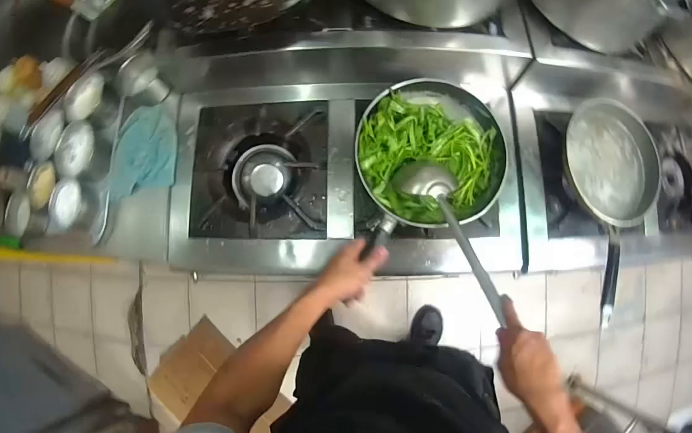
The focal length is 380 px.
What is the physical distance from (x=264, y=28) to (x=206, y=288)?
1.105 meters

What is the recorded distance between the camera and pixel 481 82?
80.3 cm

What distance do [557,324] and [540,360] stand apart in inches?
48.17

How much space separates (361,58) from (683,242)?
102.7 cm

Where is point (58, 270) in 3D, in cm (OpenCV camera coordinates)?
(-143.9, 27.9, 149.2)

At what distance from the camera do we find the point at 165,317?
1.477 metres

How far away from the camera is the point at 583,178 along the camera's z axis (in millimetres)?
699

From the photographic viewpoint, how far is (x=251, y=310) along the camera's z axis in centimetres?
149.5

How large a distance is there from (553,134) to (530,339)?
53.4 cm

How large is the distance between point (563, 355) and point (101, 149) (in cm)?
181.0

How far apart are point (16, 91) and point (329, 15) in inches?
30.94

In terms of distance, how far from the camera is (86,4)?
2.467ft

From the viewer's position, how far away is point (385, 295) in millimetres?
1446

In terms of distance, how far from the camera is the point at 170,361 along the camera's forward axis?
4.706 ft

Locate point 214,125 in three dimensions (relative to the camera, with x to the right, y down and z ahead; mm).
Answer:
(-293, -201, 794)

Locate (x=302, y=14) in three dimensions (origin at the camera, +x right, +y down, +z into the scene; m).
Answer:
(-0.082, -0.377, 0.640)

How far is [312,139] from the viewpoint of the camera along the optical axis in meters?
0.789

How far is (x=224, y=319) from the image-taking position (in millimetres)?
1499
